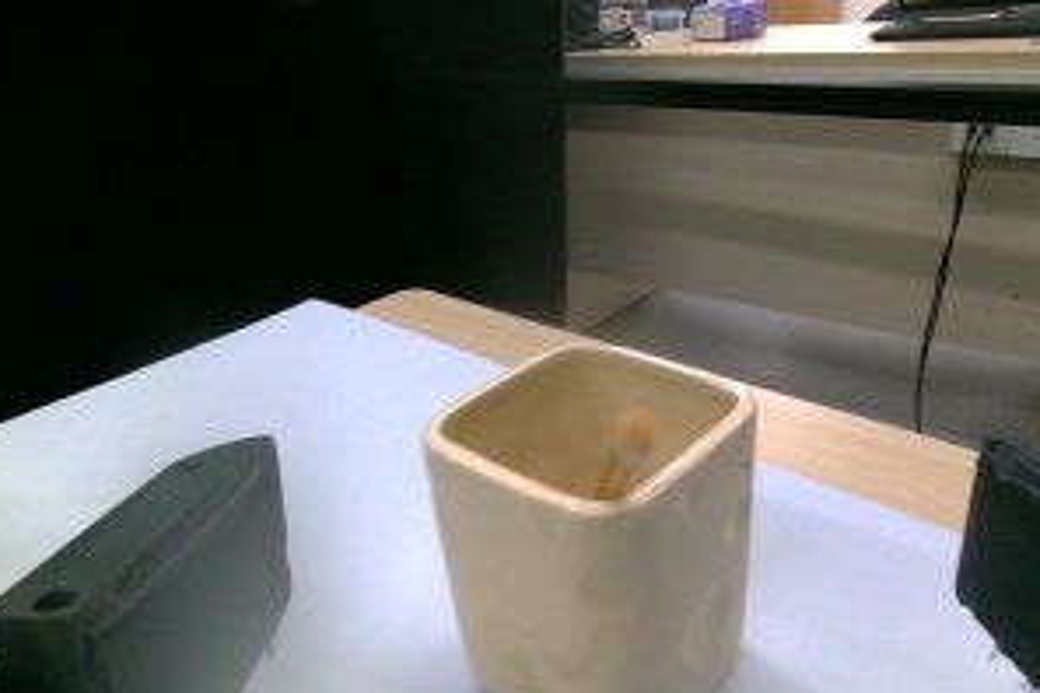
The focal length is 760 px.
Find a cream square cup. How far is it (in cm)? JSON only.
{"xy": [597, 582], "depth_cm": 20.0}
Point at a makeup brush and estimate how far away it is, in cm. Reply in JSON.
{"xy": [635, 428], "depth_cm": 27.1}
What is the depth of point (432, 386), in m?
0.493
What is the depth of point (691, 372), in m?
0.247
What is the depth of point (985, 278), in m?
1.288
